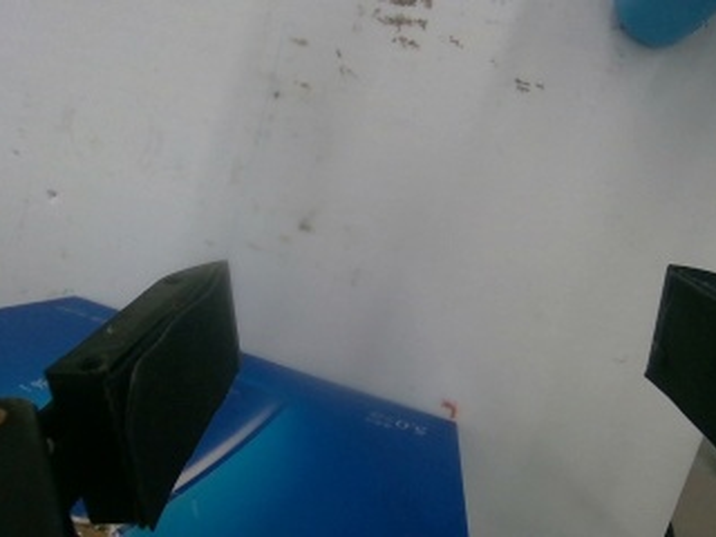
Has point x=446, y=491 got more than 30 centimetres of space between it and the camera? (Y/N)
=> N
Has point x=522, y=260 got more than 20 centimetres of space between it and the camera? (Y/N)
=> Y
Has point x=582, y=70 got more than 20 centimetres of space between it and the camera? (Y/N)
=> Y
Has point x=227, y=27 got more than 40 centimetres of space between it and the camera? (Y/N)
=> N
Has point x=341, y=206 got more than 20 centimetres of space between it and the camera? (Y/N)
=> Y
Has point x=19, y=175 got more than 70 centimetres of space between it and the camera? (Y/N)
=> N
